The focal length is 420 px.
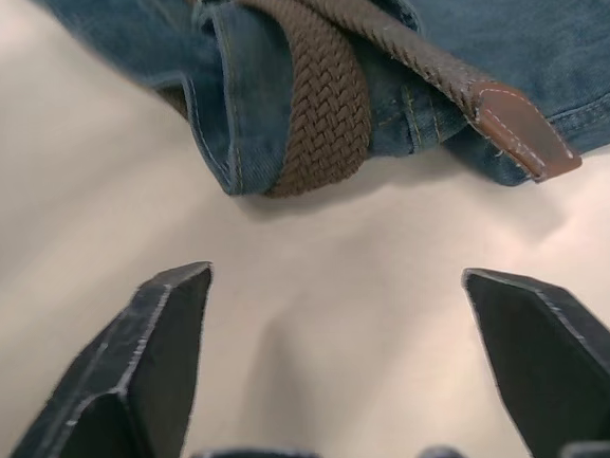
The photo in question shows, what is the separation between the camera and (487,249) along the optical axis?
0.470ft

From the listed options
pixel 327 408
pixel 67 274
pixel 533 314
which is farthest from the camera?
pixel 67 274

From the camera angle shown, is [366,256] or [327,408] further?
[366,256]

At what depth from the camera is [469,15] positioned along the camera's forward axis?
0.657 feet

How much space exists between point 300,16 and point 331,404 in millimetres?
120

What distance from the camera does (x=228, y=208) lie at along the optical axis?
0.153 m

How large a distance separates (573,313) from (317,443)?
0.240ft

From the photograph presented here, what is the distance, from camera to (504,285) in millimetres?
85

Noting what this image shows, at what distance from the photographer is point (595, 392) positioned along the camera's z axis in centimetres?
6.1

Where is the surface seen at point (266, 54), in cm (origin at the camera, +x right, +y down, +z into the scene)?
(-1.2, -5.7, 13.6)

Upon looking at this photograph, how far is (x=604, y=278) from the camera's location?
13.6 cm

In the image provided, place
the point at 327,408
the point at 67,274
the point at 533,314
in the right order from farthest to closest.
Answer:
the point at 67,274 → the point at 327,408 → the point at 533,314

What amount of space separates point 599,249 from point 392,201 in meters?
0.074

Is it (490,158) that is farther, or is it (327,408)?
(490,158)

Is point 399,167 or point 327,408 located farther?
point 399,167

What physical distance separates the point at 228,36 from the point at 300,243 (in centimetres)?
7.2

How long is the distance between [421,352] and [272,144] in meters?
0.079

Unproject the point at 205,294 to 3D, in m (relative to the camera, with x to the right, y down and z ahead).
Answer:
(-0.024, 0.016, 0.104)

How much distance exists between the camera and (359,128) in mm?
136

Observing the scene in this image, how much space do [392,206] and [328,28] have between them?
0.065 m

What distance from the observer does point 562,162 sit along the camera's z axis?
5.33 inches

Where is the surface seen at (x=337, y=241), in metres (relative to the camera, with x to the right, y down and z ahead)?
(0.012, 0.005, 0.146)

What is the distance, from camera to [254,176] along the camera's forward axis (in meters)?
0.133
